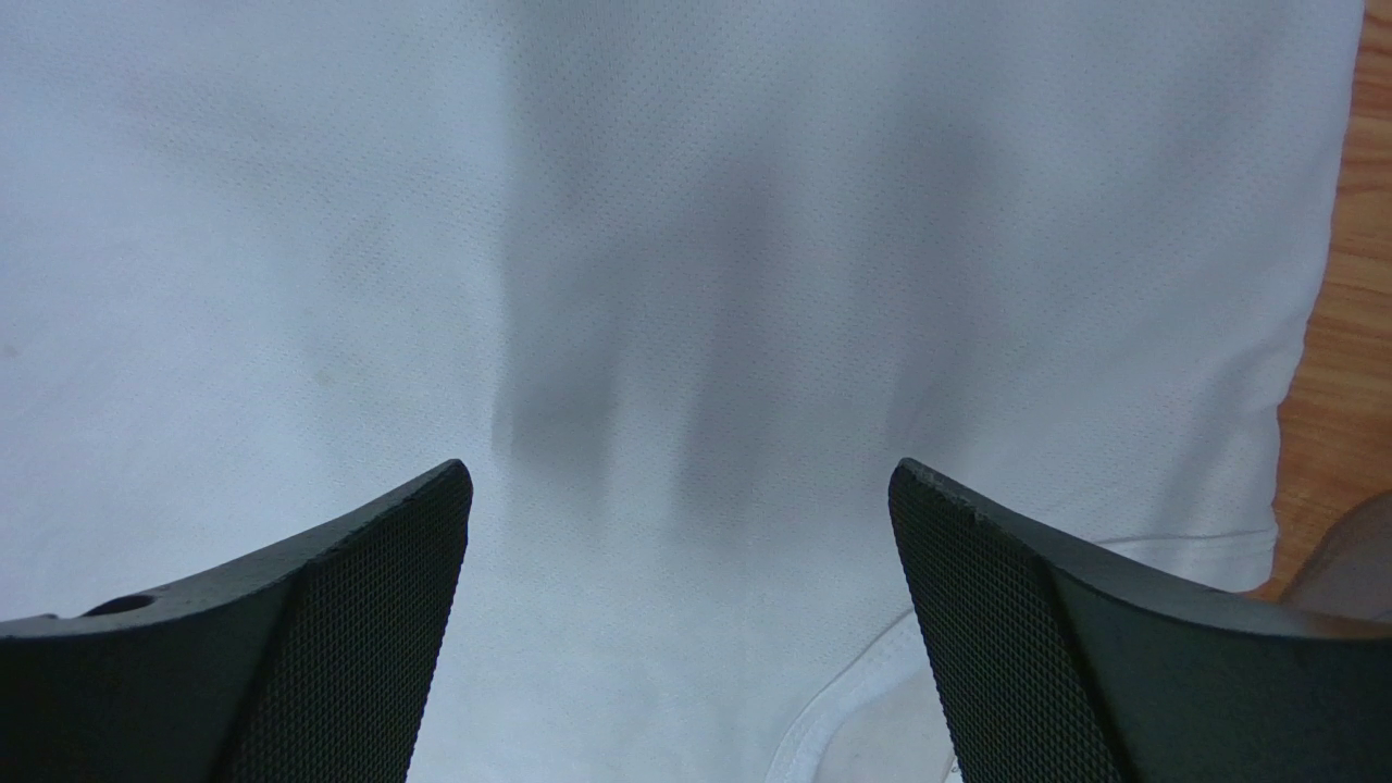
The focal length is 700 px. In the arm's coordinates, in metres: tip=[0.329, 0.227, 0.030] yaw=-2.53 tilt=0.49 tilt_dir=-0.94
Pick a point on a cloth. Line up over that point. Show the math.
Cloth: pixel (674, 253)
Where the gripper would land: (686, 435)
Offset right in the image ≈ -0.002 m
Offset up in the image ≈ 0.043 m
Image right, in the arm's axes = (cos(yaw), sin(yaw)) = (cos(-2.53), sin(-2.53)) = (-0.819, -0.574)
Image up, in the arm's axes = (-sin(yaw), cos(yaw)) = (0.574, -0.819)
Move = offset right × image right + offset up × image up = -0.002 × (-0.819, -0.574) + 0.043 × (0.574, -0.819) = (0.026, -0.034) m
Target = tip + move = (0.329, 0.227) + (0.026, -0.034) = (0.355, 0.193) m
Distance to move = √(0.026² + (-0.034)²) = 0.043 m
Lined up before moving (within 0.02 m)? 0.043 ≥ 0.02, so no
